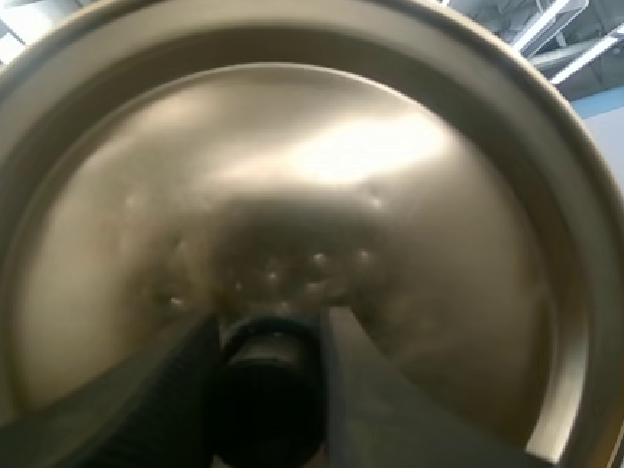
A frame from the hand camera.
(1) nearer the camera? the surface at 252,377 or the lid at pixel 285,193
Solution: surface at 252,377
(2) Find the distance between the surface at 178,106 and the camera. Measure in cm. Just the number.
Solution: 14.3
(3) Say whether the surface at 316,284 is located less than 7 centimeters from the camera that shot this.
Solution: No.
